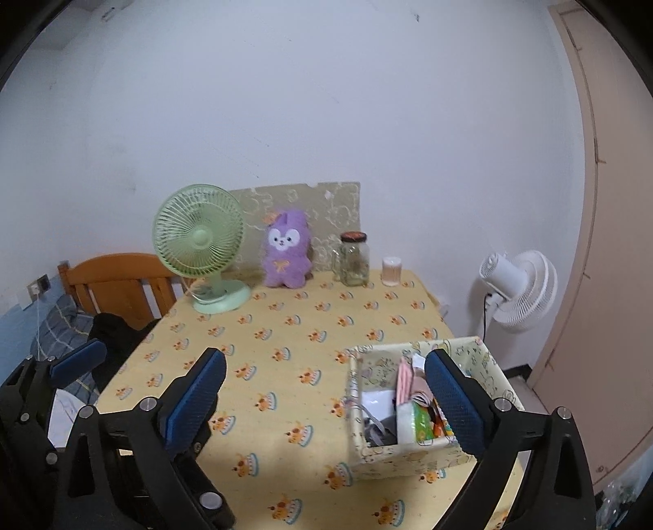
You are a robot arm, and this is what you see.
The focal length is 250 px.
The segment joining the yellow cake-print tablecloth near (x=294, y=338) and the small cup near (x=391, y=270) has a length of 34 cm.
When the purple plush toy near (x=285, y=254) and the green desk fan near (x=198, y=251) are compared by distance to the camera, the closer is the green desk fan.
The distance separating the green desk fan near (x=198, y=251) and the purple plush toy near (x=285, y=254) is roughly 26 cm.
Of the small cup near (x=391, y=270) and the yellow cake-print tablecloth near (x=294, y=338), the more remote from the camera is the small cup.
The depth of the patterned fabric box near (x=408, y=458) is 19 cm.
